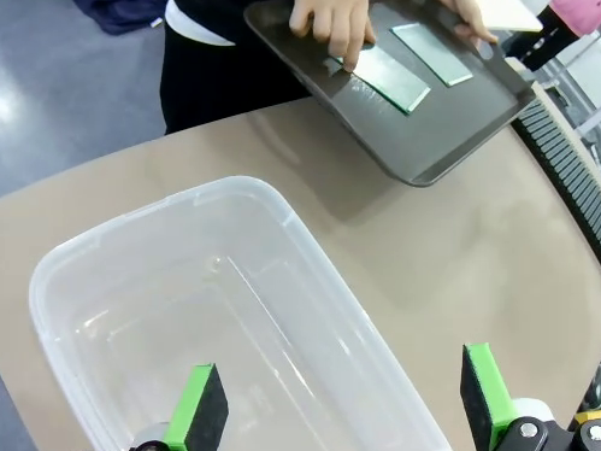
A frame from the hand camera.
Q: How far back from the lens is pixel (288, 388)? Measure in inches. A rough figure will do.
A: 15 in
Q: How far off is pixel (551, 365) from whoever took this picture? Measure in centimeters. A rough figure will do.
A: 54 cm
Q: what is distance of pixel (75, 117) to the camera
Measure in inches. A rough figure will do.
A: 56 in
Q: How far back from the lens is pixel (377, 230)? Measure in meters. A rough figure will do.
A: 0.51 m
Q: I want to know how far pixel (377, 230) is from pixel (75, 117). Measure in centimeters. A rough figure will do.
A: 136 cm
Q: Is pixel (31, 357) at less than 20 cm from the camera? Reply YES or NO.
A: NO
